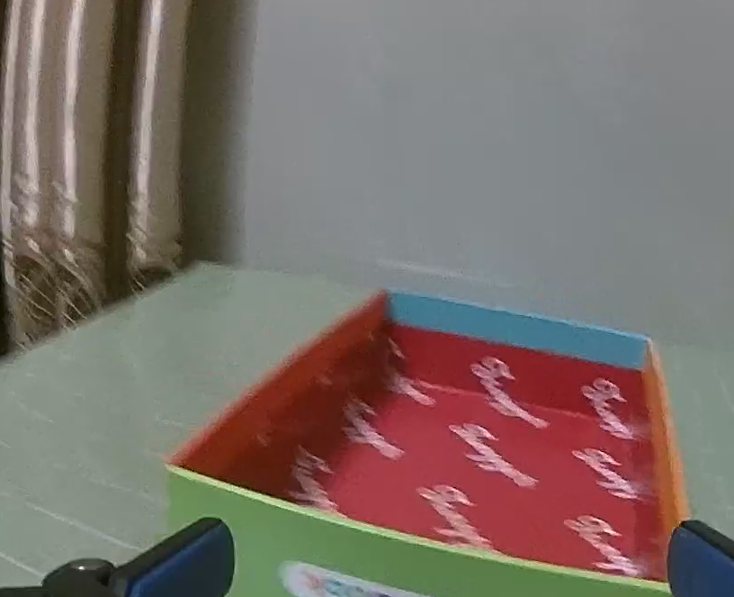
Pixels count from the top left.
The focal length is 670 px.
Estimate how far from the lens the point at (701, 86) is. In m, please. 0.520m
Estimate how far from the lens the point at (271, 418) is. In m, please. 0.278m
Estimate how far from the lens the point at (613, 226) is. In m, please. 0.576m
